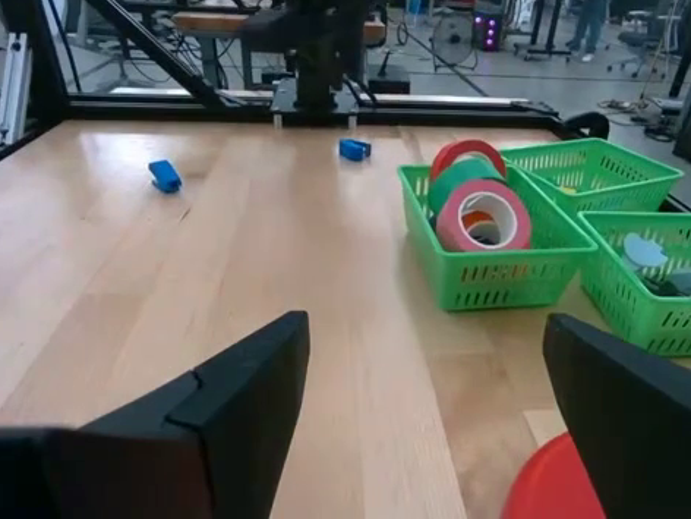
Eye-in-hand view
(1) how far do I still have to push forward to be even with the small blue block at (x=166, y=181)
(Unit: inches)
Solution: 14.6
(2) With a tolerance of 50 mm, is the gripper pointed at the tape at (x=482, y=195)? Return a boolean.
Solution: false
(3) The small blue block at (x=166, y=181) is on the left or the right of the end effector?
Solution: left
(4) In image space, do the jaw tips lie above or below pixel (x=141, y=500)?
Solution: above
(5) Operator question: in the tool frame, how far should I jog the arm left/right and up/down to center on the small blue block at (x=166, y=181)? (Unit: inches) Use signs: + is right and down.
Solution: (-9.2, 1.6)
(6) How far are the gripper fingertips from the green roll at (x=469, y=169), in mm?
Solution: 274
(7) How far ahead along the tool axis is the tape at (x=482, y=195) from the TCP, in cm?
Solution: 23.6
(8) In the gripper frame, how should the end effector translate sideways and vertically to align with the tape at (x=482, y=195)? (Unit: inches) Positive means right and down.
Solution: (2.2, 0.9)
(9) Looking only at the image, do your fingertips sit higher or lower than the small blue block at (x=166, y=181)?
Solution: lower
